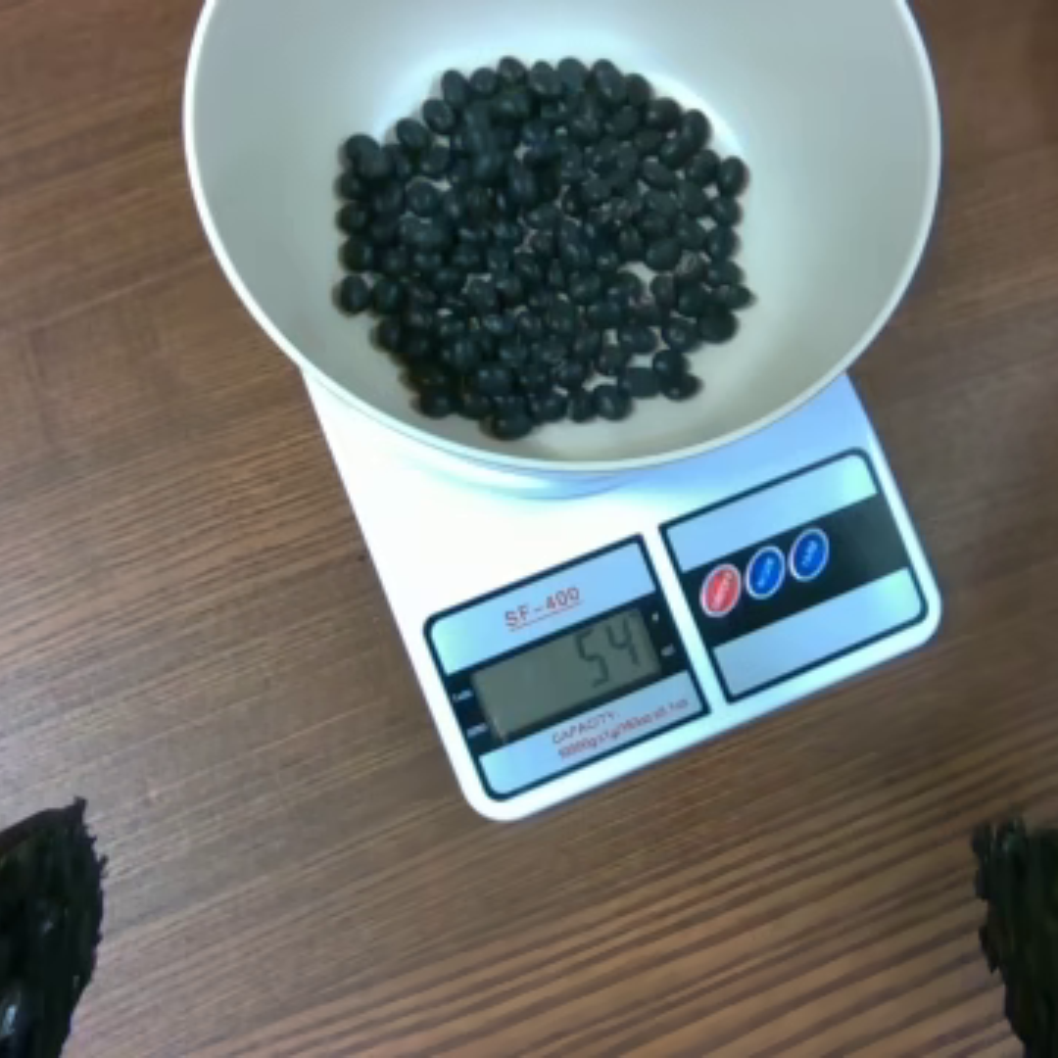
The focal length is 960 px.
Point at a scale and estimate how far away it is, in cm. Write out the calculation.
Position in the image: (642, 606)
Edges: (393, 607), (870, 424)
Span in pixels = √((870 − 393)² + (607 − 424)²) = 511 px
Physical span ≈ 15.1 cm
Depth = focal length × physical span / span in pixels = 960 × 15.1 / 511 = 28.4 cm
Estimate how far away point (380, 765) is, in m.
0.281
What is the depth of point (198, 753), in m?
0.278
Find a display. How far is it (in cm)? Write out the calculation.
Position in the image: (592, 662)
Edges: (482, 709), (647, 638)
Span in pixels = √((647 − 482)² + (709 − 638)²) = 180 px
Physical span ≈ 5.1 cm
Depth = focal length × physical span / span in pixels = 960 × 5.1 / 180 = 27.2 cm
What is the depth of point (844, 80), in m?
0.239
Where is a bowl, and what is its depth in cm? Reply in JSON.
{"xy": [806, 74], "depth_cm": 25.1}
